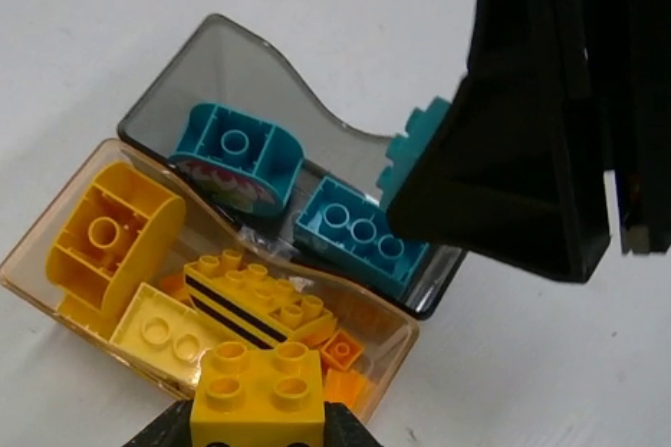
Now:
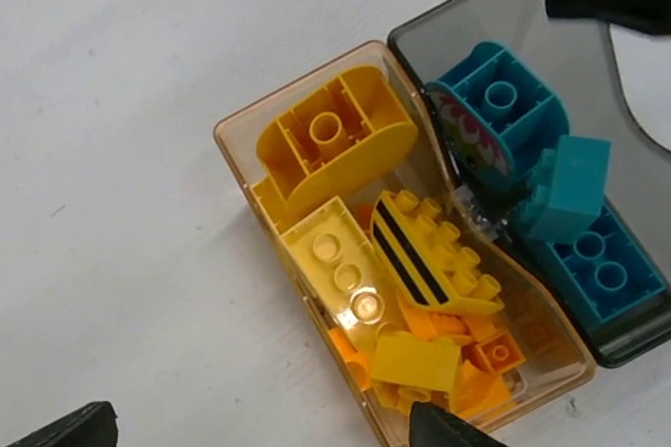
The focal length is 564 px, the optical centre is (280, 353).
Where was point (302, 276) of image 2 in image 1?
[144, 364]
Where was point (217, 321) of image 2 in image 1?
[72, 419]
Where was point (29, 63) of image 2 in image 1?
out of view
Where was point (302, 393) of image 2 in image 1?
out of view
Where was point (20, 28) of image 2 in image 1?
out of view
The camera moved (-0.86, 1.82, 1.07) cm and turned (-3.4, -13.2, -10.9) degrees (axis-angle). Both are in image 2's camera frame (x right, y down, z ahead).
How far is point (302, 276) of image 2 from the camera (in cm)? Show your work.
Match in image 1: (144, 364)
Lens distortion: small
Without the rotation = (144, 364) rotated by (3.4, 13.2, 10.9) degrees = (279, 318)
Disparity in y = 318 - 276 = 42 px
Pixels from centre = 318 - 353 = -35 px
Depth = (focal length · move down - pixels from centre · move ahead) / disparity = (564 · 1.82 - (-35) · 1.07) / 42 = (1026.48 - (-37.45)) / 42 = 1063.93 / 42 = 25.3 cm
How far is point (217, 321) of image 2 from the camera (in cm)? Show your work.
Match in image 1: (72, 419)
Lens distortion: small
Without the rotation = (72, 419) rotated by (3.4, 13.2, 10.9) degrees = (205, 356)
Disparity in y = 356 - 321 = 35 px
Pixels from centre = 356 - 353 = 3 px
Depth = (focal length · move down - pixels from centre · move ahead) / disparity = (564 · 1.82 - 3 · 1.07) / 35 = (1026.48 - 3.21) / 35 = 1023.27 / 35 = 29.2 cm
